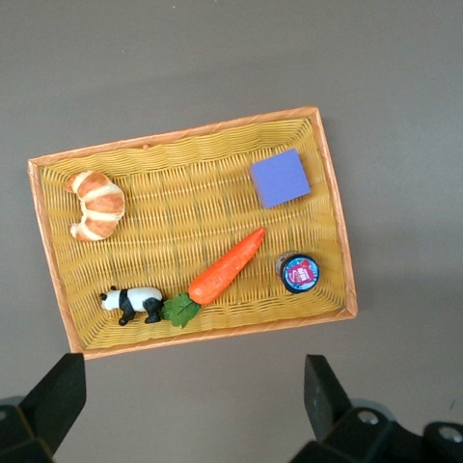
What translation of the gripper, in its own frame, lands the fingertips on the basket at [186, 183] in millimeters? Left by 37 mm; up by 104 mm; forward by 398 mm
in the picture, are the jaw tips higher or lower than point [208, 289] Lower
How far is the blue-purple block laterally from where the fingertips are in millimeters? Right by 88 mm
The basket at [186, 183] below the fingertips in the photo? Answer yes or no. No
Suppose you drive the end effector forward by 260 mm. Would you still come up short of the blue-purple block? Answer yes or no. Yes
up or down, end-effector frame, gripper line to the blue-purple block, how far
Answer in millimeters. Up by 111 mm
